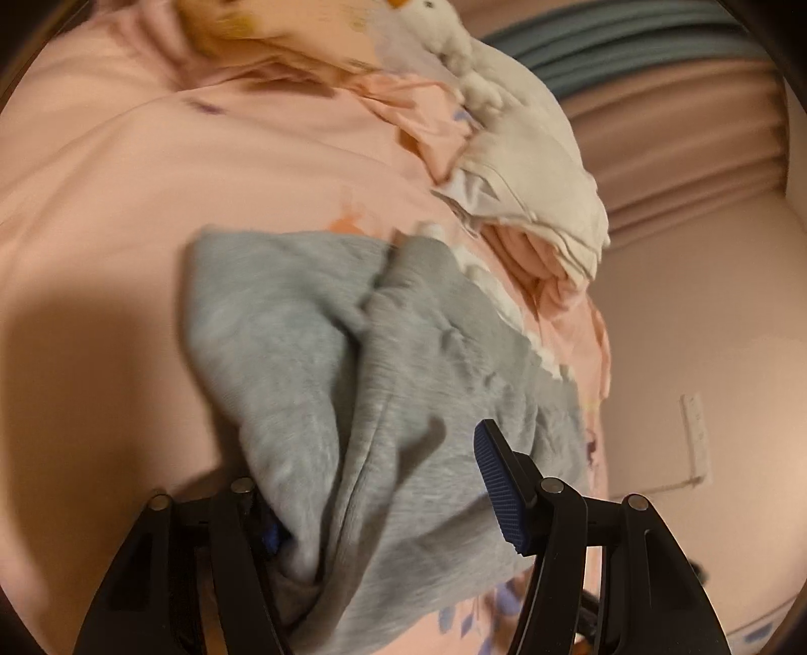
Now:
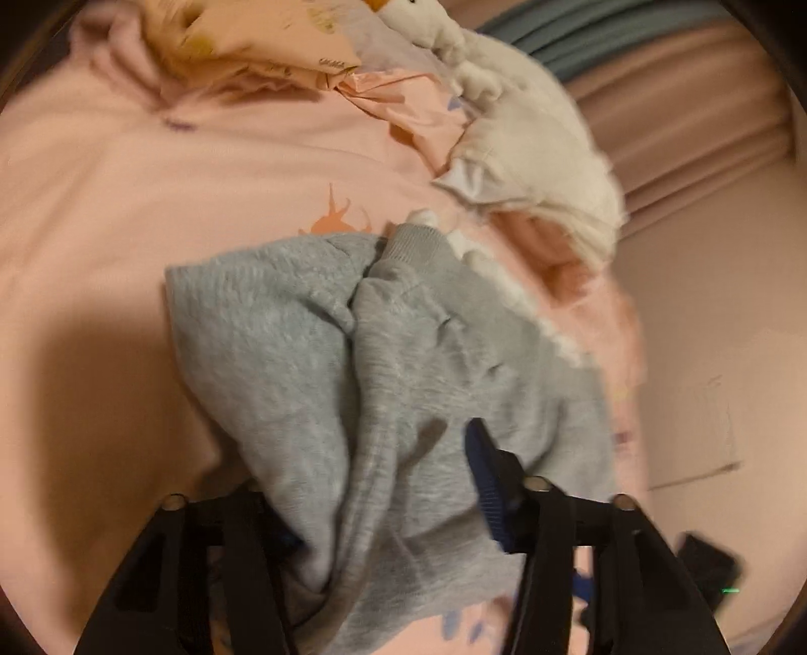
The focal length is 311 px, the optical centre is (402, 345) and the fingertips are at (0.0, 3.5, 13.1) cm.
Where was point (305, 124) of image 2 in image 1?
[321, 121]
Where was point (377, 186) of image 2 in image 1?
[388, 192]
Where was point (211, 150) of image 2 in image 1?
[234, 137]
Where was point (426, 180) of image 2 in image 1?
[427, 188]
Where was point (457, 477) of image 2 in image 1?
[456, 480]
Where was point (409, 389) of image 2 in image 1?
[423, 391]
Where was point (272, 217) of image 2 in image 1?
[291, 215]
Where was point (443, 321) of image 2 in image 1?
[447, 331]
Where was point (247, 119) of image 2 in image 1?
[267, 108]
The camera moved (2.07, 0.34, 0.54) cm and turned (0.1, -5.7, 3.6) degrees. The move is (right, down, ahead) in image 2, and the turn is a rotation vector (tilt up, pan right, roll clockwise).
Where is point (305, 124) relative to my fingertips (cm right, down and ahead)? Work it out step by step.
Same point in image 1: (321, 121)
Lens distortion: large, but it has little effect on this depth
Corrected for the turn = (321, 121) rotated by (-0.1, 5.7, -3.6) degrees = (340, 131)
Disparity in x = 340 - 305 = 35 px
Pixels from centre = 340 - 402 = -62 px
Depth = (focal length * move right - pixels from centre * move ahead) / disparity = (311 * 2.07 - (-62) * 0.54) / 35 = (643.77 - (-33.48)) / 35 = 677.25 / 35 = 19.4 cm
Right of the camera ≈ -7.7 cm
Down from the camera ≈ -17.7 cm
From the fingertips = (right, down, depth) - fingertips = (-7.7, -17.7, 19.4) - (0.0, 3.5, 13.1) = (-7.7, -21.2, 6.3) cm
Would closing now pinch that exact spot? no
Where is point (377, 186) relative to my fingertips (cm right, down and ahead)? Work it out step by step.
Same point in image 1: (388, 192)
Lens distortion: small
Corrected for the turn = (388, 192) rotated by (-0.1, 5.7, -3.6) degrees = (409, 193)
Disparity in x = 409 - 377 = 32 px
Pixels from centre = 409 - 402 = 7 px
Depth = (focal length * move right - pixels from centre * move ahead) / disparity = (311 * 2.07 - 7 * 0.54) / 32 = (643.77 - 3.78) / 32 = 639.99 / 32 = 20.0 cm
Right of the camera ≈ -1.8 cm
Down from the camera ≈ -11.4 cm
From the fingertips = (right, down, depth) - fingertips = (-1.8, -11.4, 20.0) - (0.0, 3.5, 13.1) = (-1.8, -14.9, 6.9) cm
Would closing now pinch that exact spot? no
